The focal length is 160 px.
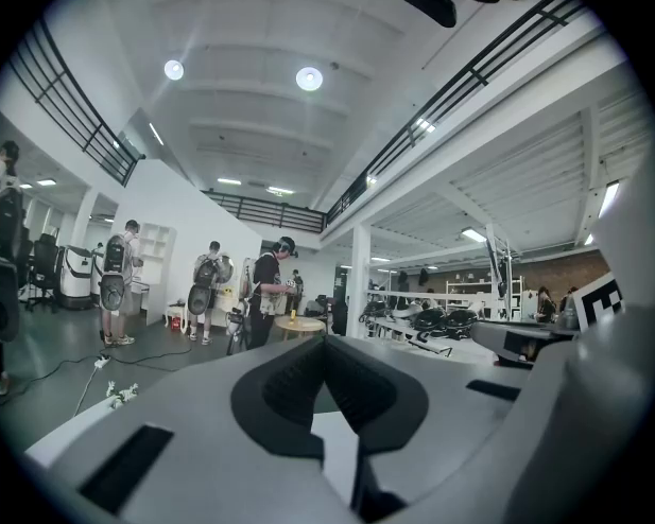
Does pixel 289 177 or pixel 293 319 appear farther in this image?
pixel 289 177

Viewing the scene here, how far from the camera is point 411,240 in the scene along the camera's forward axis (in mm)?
4314

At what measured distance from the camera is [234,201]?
5.041 metres

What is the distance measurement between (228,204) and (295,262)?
3324 mm

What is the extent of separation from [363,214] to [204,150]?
795.0 centimetres

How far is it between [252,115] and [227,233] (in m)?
4.681

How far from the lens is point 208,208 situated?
10.172ft

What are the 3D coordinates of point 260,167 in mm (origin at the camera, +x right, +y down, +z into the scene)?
(-3264, -4664, 6811)

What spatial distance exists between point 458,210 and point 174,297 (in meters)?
6.048

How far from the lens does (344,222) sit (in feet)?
12.596

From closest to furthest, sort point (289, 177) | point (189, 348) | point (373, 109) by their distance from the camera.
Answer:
point (189, 348), point (373, 109), point (289, 177)

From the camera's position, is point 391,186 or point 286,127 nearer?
point 391,186

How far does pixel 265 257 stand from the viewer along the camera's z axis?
171.1 cm

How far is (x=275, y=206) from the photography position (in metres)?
5.472

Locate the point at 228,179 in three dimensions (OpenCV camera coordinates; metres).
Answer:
(-5.412, -4.508, 7.364)

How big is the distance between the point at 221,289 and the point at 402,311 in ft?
10.986

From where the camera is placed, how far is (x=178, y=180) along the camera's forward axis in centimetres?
280.9

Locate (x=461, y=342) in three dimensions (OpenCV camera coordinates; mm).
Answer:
(1260, 765, 1197)

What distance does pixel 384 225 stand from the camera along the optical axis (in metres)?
3.735

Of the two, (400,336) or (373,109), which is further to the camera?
(373,109)

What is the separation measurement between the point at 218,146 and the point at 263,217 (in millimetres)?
4367

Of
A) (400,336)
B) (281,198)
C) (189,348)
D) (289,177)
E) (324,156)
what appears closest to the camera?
(189,348)

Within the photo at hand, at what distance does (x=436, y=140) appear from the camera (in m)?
1.307
